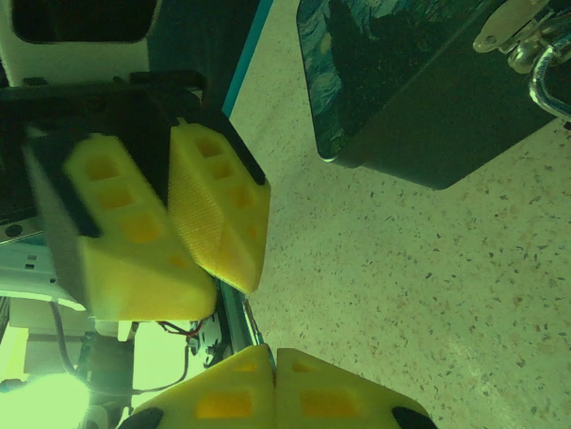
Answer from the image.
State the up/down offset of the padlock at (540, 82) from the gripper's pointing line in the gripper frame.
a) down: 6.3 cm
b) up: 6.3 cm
b)
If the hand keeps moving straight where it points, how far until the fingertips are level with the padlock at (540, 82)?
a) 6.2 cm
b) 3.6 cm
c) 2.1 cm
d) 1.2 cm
a)
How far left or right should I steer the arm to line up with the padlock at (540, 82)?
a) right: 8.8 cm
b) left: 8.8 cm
a)
